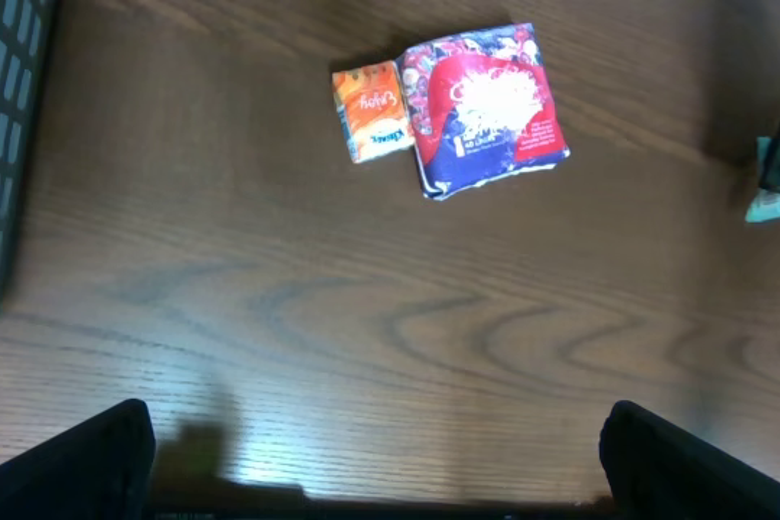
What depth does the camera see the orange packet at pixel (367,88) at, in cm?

38.9 cm

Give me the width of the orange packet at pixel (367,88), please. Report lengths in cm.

5.3 cm

